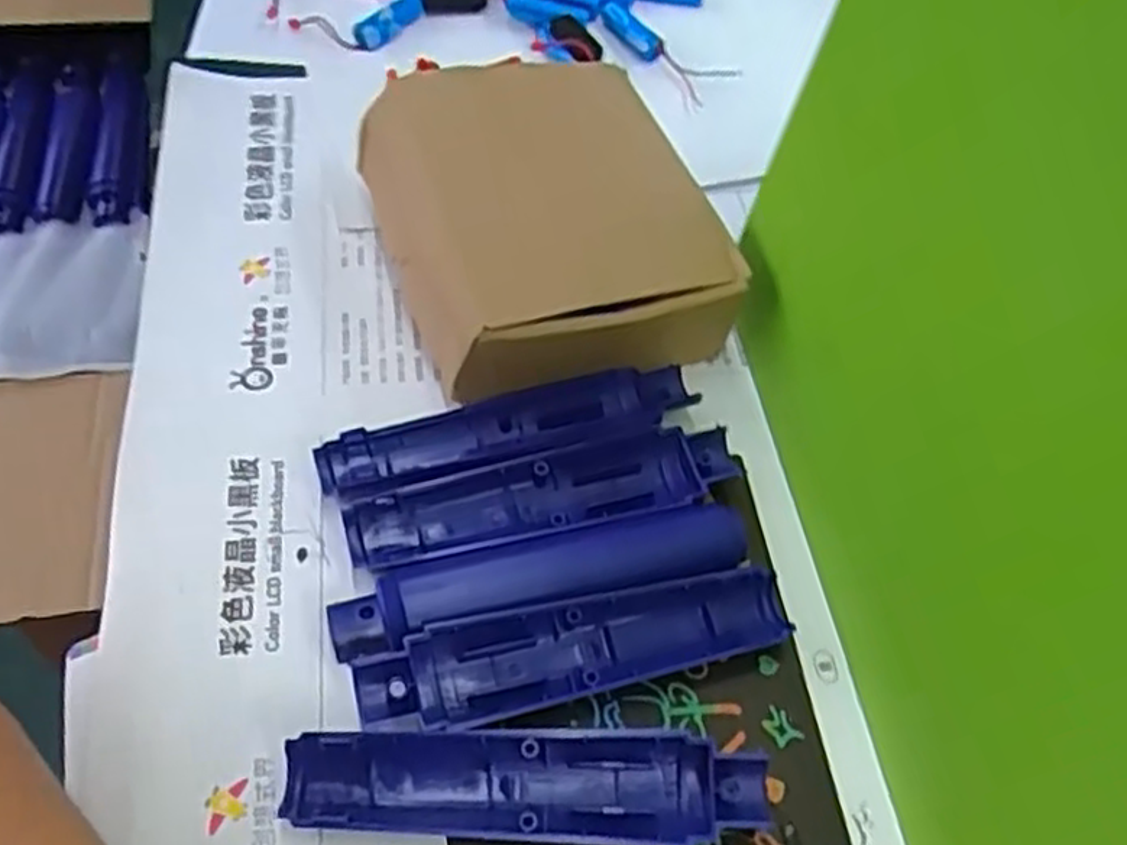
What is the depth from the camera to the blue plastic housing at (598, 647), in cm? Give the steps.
Opposite edges: (356, 697), (782, 604)
Actual size across the view ≈ 16.7 cm
Apparent size = √((782 - 356)² + (697 - 604)²) = 436 px
Focal length ≈ 990 px
Distance = focal length × actual size / apparent size = 990 × 16.7 / 436 = 37.9 cm
